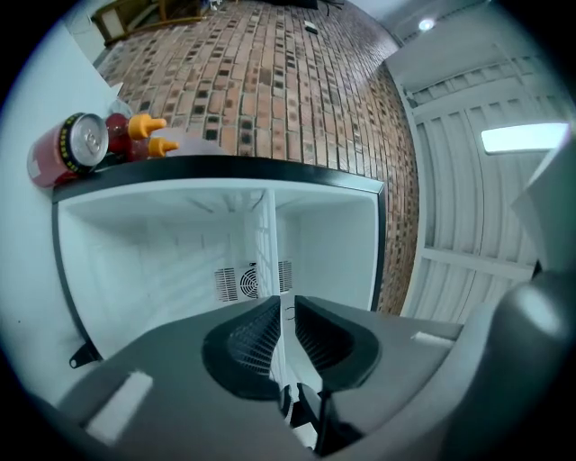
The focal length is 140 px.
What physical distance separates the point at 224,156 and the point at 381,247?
0.230m

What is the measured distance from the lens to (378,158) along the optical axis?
665mm

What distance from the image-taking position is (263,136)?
1.399 feet

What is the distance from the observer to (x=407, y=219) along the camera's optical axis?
0.845 metres

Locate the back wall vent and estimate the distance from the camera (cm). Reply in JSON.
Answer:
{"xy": [248, 281], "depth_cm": 31.2}

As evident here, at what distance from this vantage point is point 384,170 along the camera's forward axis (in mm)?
693

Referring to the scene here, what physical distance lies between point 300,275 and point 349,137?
685 millimetres

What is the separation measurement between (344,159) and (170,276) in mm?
757

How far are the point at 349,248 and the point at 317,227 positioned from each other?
9.4cm

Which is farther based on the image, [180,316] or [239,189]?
[180,316]

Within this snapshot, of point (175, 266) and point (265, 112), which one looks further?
point (265, 112)

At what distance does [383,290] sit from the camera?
0.811m

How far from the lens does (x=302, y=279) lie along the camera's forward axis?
0.362 meters

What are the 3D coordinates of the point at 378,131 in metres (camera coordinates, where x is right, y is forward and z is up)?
(0.578, 0.660, 0.626)

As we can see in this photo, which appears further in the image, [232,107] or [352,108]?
[352,108]

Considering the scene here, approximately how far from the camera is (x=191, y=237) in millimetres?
261

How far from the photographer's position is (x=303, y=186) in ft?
0.419

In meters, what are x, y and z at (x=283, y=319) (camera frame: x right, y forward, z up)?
(-0.012, 0.354, -0.265)

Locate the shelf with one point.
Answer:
[265, 242]

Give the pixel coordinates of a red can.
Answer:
(67, 149)
